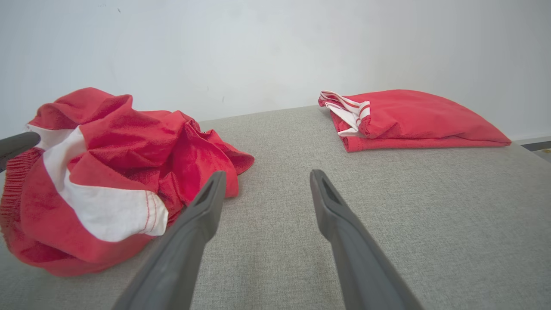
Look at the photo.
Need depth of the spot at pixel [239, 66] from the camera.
About 557 millimeters from the camera.
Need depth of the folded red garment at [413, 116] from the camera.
About 278 millimeters from the camera.
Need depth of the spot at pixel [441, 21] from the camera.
About 516 millimeters from the camera.
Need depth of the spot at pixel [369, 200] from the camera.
About 212 millimeters from the camera.
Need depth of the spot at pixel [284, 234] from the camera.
About 193 millimeters from the camera.
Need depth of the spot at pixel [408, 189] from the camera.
About 220 millimeters from the camera.
